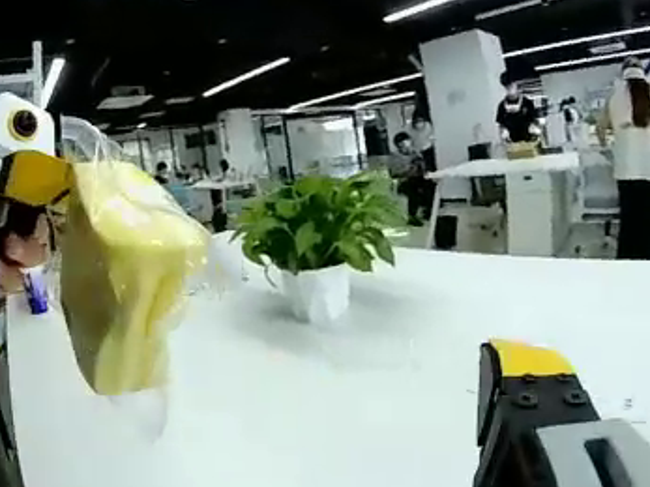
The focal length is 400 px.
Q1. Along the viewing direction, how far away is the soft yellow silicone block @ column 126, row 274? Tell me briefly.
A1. The camera is 11.8 cm from the soft yellow silicone block @ column 126, row 274.

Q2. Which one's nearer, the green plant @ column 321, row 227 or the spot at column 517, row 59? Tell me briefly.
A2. It looks like the green plant @ column 321, row 227 is nearer.

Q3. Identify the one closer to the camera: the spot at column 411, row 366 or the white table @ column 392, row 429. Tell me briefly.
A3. That would be the white table @ column 392, row 429.

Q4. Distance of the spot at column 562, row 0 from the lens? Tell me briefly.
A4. That's 377.9 cm.

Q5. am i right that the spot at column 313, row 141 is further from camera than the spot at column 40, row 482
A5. Yep.

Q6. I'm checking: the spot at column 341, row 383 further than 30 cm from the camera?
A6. Yep.

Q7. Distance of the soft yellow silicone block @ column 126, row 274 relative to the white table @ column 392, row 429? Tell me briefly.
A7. Roughly 47.0 cm in a straight line.

